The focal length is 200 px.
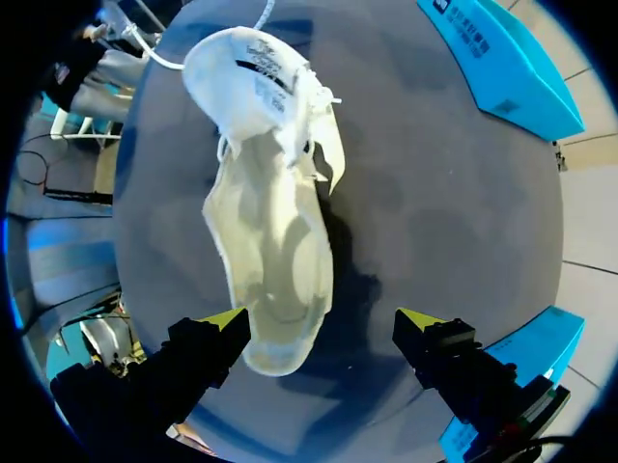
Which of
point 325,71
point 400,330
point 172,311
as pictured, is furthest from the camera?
point 172,311

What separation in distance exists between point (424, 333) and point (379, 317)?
165mm

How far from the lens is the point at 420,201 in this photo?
218 mm

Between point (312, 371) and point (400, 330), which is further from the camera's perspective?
point (312, 371)

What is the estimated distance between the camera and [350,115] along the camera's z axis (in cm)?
21.0

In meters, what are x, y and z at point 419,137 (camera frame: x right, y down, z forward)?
(0.121, -0.125, 0.212)

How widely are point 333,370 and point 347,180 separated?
0.802 feet

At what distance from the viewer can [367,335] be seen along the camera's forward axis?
0.753ft

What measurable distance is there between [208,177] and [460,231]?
32.6cm

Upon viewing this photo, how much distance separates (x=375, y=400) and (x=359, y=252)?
24.9 centimetres

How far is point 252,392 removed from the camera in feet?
0.777

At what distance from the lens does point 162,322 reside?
0.228 m

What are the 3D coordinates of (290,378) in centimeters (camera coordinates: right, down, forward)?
(-4.6, 19.9, 23.4)

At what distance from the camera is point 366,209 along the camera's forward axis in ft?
0.717

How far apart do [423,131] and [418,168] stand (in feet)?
0.177

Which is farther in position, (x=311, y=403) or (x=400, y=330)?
(x=311, y=403)

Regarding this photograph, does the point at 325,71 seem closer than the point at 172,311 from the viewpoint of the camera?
Yes

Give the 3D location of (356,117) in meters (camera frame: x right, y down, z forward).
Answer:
(0.041, -0.144, 0.211)

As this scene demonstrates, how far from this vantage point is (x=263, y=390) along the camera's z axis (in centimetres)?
23.6

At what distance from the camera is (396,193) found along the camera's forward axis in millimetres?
217

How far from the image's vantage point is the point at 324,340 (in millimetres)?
230

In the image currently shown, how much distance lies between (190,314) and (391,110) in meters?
0.382

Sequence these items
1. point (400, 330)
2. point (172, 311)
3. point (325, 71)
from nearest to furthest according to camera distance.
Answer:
point (400, 330) → point (325, 71) → point (172, 311)
